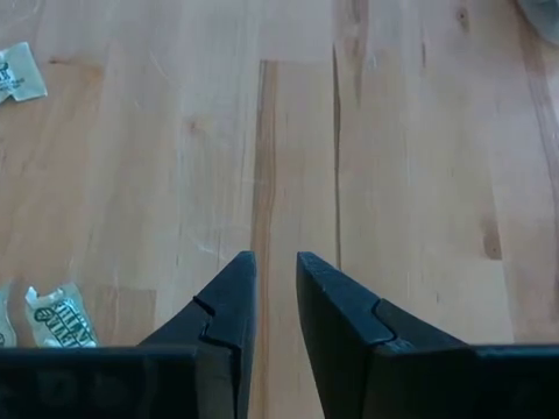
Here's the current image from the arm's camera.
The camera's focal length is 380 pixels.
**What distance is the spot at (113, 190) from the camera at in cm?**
around 19 cm

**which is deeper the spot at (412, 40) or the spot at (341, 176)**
the spot at (412, 40)

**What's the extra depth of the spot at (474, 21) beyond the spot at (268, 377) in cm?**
around 8 cm

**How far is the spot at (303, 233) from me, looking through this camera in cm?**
around 19 cm

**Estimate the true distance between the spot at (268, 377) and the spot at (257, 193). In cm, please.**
around 9 cm

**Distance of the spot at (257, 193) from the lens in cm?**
around 20 cm

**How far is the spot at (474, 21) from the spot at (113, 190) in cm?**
around 24 cm

